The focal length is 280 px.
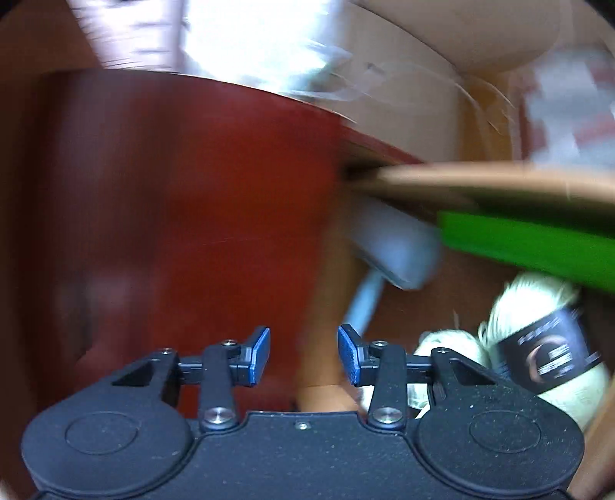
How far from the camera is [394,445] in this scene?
0.046 metres

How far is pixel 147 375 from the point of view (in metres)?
0.077

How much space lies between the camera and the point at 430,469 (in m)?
0.038

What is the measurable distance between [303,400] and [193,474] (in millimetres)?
312

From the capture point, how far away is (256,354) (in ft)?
0.335

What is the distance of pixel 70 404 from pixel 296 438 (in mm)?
55

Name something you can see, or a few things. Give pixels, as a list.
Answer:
- green box [530,242]
- table [246,199]

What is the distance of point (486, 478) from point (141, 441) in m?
0.065

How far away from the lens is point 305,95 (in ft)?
1.309

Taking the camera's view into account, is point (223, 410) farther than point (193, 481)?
Yes

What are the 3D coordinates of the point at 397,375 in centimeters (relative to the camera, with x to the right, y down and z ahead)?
(3.0, 3.1, 7.5)

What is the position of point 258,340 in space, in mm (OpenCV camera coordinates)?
(-13, 29, 111)

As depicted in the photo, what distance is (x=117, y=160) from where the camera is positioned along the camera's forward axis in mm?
147

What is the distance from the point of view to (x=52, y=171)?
12.7 centimetres

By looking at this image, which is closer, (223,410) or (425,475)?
(425,475)

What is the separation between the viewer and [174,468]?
3.8cm
